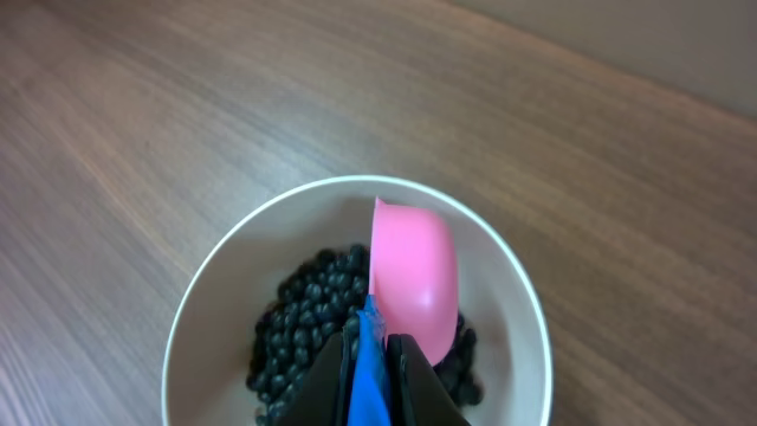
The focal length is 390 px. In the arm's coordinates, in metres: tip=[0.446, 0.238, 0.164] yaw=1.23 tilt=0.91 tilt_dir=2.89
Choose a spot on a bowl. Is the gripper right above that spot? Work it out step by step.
Bowl: at (316, 217)
Where the gripper would land: (402, 390)
Offset right in the picture ~ -0.043 m
Offset up in the picture ~ 0.086 m
Picture right, in the arm's axes = (cos(yaw), sin(yaw)) = (cos(1.23), sin(1.23)) = (0.334, 0.942)
Picture up, in the arm's axes = (-sin(yaw), cos(yaw)) = (-0.942, 0.334)
Move = offset right * picture right + offset up * picture up = -0.043 * (0.334, 0.942) + 0.086 * (-0.942, 0.334) = (-0.095, -0.012) m
Goal = tip + move = (0.446, 0.238) + (-0.095, -0.012) = (0.351, 0.226) m
Distance to move = sqrt((-0.095)**2 + (-0.012)**2) = 0.096 m
Lined up (within 0.02 m)? 0.096 >= 0.02, so no
